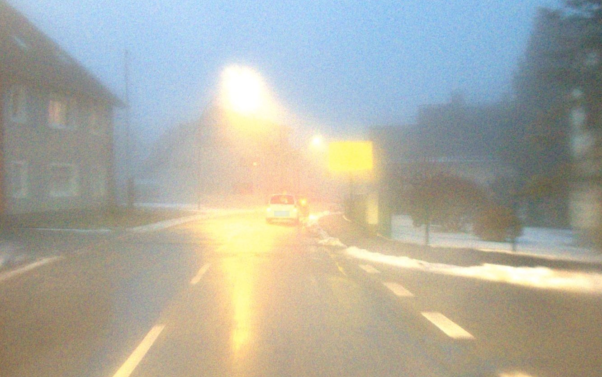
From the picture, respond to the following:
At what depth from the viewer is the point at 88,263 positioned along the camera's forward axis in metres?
13.9

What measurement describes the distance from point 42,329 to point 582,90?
1333 cm

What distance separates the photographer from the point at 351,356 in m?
6.59

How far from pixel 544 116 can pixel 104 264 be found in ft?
38.4

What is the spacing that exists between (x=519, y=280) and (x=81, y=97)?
2549 centimetres

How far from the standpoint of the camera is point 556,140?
61.3ft

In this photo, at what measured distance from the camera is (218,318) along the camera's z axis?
827cm

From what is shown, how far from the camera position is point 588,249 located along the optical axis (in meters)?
16.7

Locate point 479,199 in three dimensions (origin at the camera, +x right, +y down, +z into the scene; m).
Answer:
(5.81, 0.33, 24.01)

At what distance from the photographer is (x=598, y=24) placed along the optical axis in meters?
16.9

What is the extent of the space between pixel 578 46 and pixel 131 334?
49.3 ft

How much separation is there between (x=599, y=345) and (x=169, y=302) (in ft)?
16.9

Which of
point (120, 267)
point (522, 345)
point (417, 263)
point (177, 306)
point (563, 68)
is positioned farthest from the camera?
point (563, 68)

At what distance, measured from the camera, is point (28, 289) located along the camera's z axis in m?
10.5

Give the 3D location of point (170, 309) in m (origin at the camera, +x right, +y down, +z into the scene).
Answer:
(-1.56, 1.38, 8.72)

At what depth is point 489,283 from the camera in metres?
11.9

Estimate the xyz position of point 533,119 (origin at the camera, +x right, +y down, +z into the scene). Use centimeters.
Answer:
(603, -170, 1908)

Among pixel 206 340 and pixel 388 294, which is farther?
pixel 388 294

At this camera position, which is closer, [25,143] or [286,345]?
[286,345]

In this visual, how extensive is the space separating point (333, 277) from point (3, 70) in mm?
26417

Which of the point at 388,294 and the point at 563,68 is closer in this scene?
the point at 388,294

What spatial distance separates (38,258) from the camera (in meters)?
14.6

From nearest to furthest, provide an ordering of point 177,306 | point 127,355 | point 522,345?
point 127,355 → point 522,345 → point 177,306
